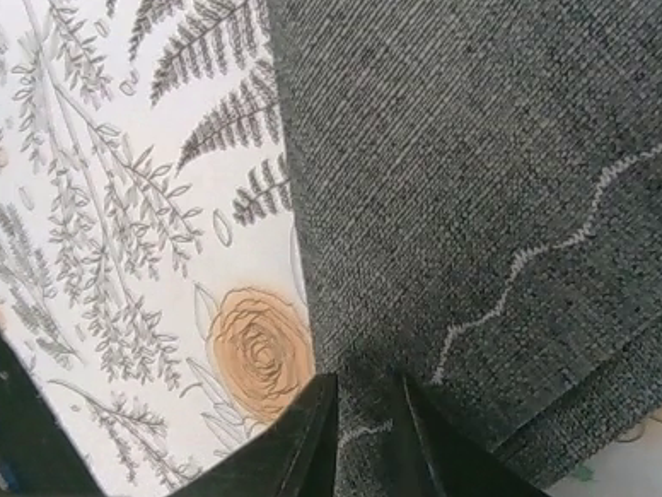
| camera range to the surface at (261, 46) | 6.0 inches |
| camera range to the surface at (463, 491) | 3.2 inches |
| camera range to the surface at (592, 274) | 4.7 inches |
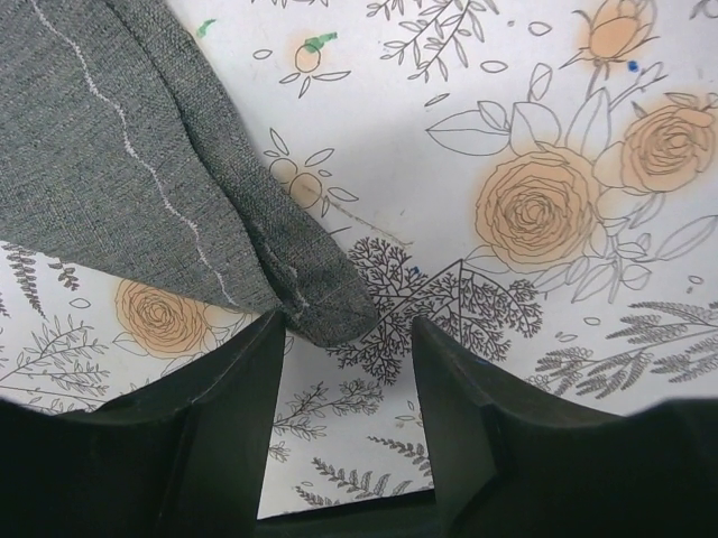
| camera range to the surface at (107, 284) | 7.0 inches |
| camera range to the surface at (198, 63) | 5.5 inches |
| camera range to the surface at (613, 409) | 6.6 inches |
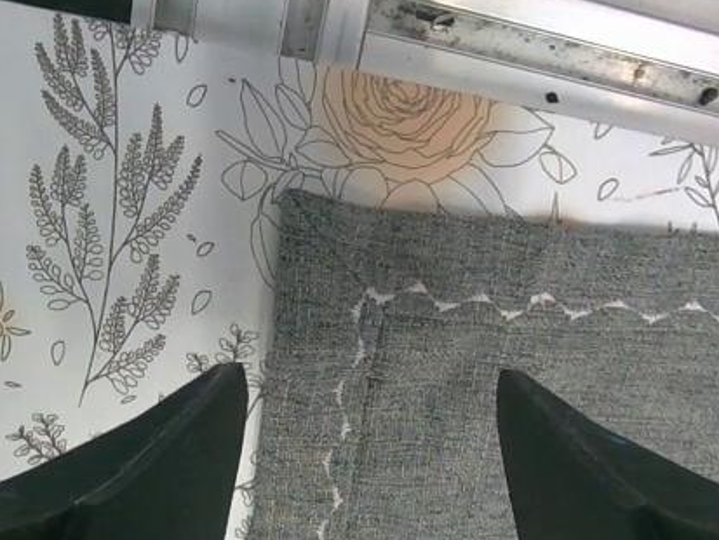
| camera range to the surface at (646, 232) | 6.7 inches |
| camera range to the surface at (356, 438) | 7.1 inches |
| camera range to the surface at (206, 455) | 4.7 inches |
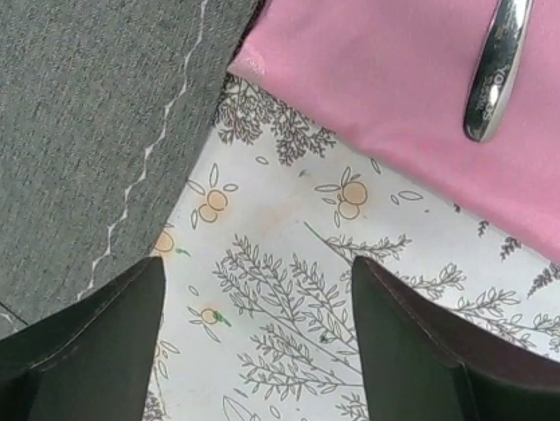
| camera range to the surface at (164, 256) | 9.8 inches |
| camera range to the surface at (500, 250) | 8.2 inches |
| camera range to the surface at (285, 43) | 7.5 inches |
